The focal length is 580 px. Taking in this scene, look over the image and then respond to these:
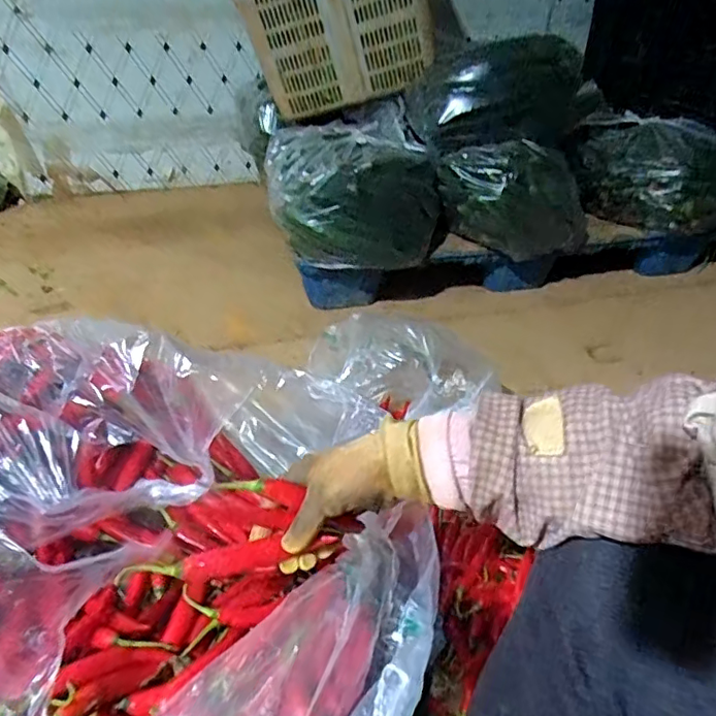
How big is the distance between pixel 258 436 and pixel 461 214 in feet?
2.852

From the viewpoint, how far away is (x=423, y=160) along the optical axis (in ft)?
4.217

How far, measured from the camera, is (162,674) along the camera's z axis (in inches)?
18.24

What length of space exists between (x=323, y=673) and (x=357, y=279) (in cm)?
99.7

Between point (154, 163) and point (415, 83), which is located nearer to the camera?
point (415, 83)

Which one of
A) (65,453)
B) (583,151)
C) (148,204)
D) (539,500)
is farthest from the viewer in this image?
(148,204)

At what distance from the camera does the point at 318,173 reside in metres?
1.185

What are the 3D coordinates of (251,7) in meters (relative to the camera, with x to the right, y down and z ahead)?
(-0.231, -0.758, 1.258)

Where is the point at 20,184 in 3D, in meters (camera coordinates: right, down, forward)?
(-1.107, -0.570, 1.904)

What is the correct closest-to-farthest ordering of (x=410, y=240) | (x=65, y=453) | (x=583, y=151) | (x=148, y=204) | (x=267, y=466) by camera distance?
(x=65, y=453) < (x=267, y=466) < (x=410, y=240) < (x=583, y=151) < (x=148, y=204)

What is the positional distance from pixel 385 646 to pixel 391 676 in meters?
0.062

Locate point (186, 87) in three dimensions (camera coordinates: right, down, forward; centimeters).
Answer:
(-57.2, -90.2, 193.5)

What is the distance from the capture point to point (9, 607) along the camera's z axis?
0.373 m

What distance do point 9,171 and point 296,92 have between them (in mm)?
1102

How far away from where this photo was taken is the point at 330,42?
1309 millimetres

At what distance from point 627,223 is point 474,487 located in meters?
1.314

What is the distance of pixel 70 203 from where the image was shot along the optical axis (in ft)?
5.955

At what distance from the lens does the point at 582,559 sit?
1.166 ft

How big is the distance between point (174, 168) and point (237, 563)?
1881mm

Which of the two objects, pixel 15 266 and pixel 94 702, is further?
pixel 15 266

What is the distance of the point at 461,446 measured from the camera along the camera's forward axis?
0.393m

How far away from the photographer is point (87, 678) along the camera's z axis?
1.408 ft

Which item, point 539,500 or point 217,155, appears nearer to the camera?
point 539,500
